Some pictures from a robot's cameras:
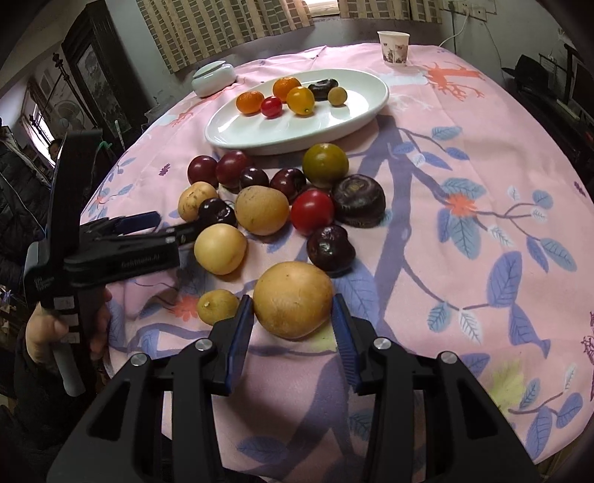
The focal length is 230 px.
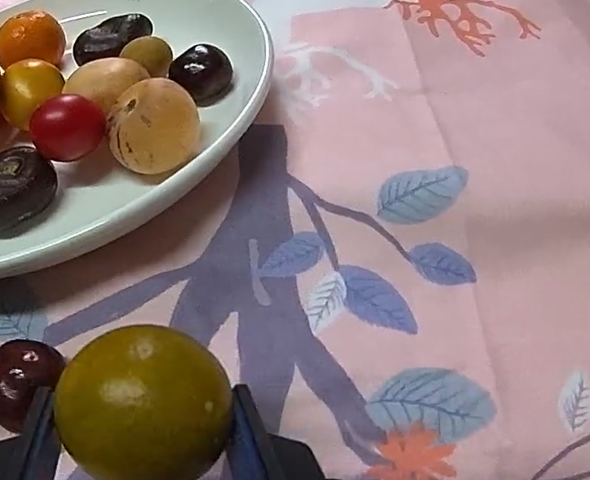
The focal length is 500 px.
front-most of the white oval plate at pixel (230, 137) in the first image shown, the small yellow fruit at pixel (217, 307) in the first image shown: The small yellow fruit
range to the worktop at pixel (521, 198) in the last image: 20 centimeters
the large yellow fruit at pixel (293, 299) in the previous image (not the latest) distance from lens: 11 centimeters
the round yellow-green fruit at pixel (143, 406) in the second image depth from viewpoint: 9 centimeters
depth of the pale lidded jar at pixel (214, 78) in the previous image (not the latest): 50 centimeters
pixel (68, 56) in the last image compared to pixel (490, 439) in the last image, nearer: Pixel (490, 439) in the last image
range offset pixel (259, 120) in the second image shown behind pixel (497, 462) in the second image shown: 10 centimeters
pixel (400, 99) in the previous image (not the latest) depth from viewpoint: 26 centimeters
